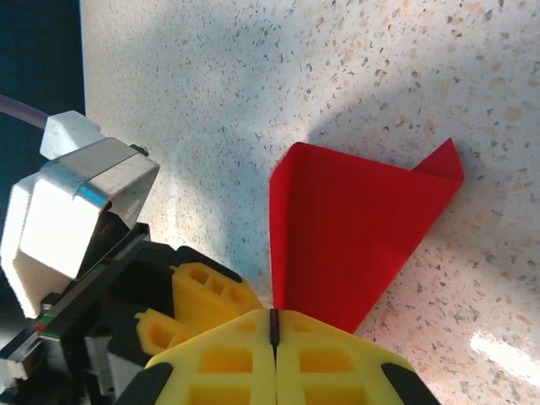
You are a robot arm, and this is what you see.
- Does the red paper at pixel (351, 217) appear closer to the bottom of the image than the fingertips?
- no
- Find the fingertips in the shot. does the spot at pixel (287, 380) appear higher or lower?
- lower
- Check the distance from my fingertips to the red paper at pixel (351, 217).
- ~5.7 cm
